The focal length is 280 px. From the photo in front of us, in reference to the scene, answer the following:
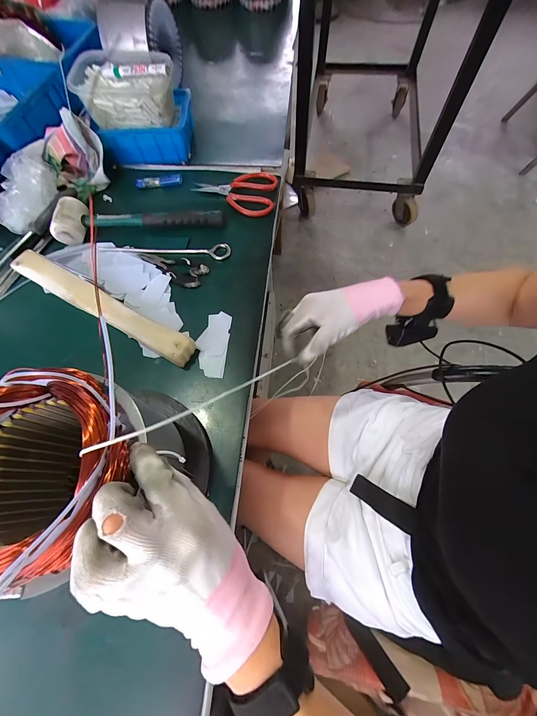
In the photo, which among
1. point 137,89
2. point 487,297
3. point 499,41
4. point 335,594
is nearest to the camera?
point 487,297

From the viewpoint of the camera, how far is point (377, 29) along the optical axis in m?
1.784

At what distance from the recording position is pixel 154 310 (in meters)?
0.431

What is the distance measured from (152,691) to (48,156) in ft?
2.571

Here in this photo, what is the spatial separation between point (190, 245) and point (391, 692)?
70.7 cm

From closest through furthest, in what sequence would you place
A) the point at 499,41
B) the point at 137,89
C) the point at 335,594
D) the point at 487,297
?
the point at 487,297, the point at 335,594, the point at 137,89, the point at 499,41

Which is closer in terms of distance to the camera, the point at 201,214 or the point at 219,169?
the point at 201,214

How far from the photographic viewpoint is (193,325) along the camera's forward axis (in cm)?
42.1

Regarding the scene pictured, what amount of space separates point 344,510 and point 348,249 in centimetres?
151.2

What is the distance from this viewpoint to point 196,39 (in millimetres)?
747

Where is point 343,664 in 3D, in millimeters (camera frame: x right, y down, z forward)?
(104, 427, 389)

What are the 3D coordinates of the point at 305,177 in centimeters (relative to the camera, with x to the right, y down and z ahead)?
(17.2, -84.5, 130.7)

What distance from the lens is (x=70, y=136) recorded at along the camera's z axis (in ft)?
1.535

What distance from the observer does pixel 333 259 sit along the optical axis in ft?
5.668

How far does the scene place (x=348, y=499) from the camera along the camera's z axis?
462 mm

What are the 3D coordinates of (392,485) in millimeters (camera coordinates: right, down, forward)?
(179, 184, 402)

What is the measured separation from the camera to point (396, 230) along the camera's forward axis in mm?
1539

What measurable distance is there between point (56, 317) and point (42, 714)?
1.491 ft

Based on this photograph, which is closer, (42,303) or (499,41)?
(42,303)

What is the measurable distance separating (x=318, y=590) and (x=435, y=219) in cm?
170.8

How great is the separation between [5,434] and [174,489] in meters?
0.164

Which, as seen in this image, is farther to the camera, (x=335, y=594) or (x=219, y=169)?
(x=219, y=169)

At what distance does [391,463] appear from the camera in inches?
17.13
